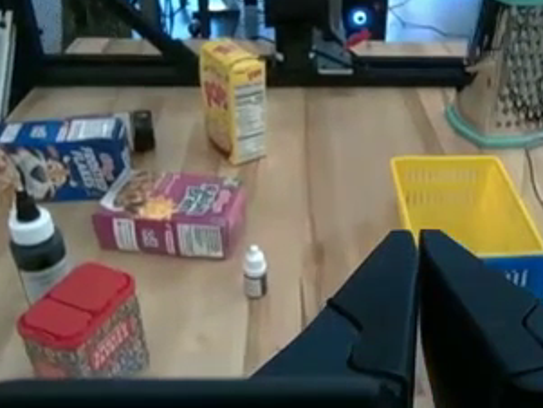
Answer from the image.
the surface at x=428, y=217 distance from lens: 58.6 centimeters
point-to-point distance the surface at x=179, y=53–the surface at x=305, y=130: 23.7 centimeters
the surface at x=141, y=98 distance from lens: 82.5 centimeters
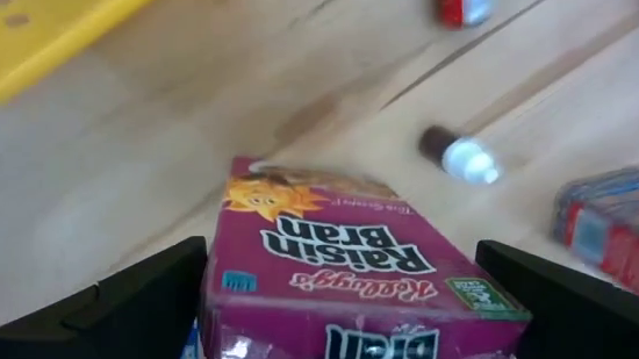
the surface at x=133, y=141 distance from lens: 16.4 centimeters
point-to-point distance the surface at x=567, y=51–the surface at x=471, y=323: 18.7 centimeters
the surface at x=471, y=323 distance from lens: 7.5 centimeters
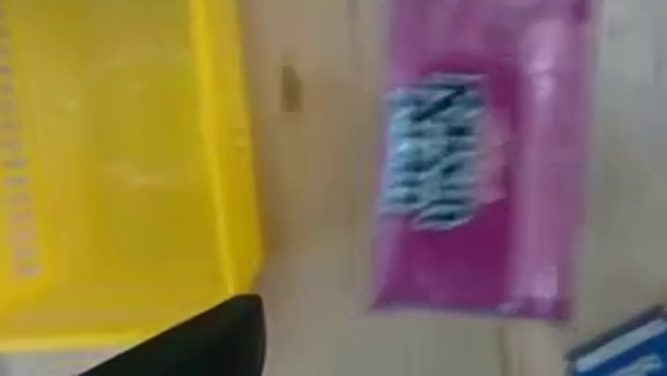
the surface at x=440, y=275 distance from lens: 13.6 centimeters
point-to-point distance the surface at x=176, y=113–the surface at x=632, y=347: 19.0 centimeters
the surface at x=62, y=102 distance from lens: 28.8 centimeters
